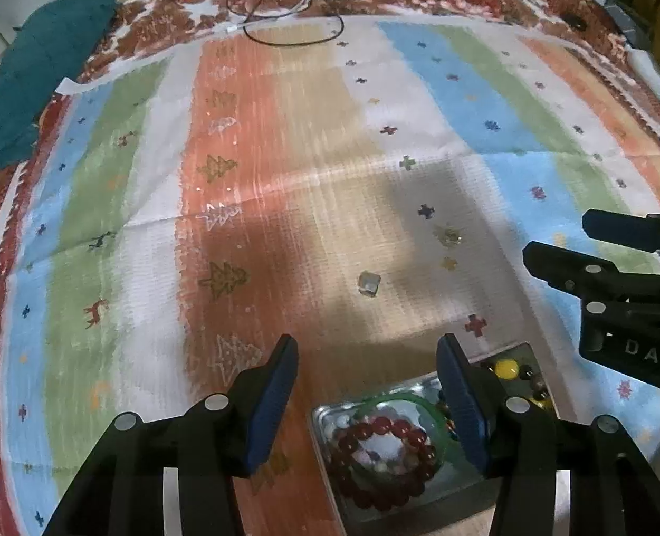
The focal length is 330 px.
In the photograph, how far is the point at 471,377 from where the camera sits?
0.287ft

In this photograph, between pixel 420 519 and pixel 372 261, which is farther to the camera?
pixel 372 261

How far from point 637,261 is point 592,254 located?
86 mm

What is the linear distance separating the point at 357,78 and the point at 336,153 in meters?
0.156

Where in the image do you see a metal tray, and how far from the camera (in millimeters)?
[332, 448], 194 millimeters

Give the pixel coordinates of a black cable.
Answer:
[294,11]

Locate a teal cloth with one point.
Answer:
(29, 89)

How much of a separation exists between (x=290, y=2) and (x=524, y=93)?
514 millimetres

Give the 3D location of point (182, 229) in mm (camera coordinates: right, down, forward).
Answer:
(-139, -35, 282)

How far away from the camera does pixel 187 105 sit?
0.370 m

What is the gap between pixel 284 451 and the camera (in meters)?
0.199

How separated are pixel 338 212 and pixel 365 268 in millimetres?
60

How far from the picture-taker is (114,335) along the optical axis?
0.781 feet

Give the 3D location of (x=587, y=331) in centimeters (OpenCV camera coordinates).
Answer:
(8.1, 2.1, 7.8)

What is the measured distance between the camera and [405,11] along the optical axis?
1.704 ft

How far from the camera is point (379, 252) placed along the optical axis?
273mm

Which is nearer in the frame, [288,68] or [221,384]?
[221,384]

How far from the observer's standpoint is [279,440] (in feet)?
0.665

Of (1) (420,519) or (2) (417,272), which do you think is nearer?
(1) (420,519)

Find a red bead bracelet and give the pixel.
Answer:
(388, 463)

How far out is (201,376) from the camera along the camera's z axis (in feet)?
0.726

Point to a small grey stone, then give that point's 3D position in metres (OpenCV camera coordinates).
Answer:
[369, 283], at (0.032, 0.012, 0.261)

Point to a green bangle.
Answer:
(397, 399)
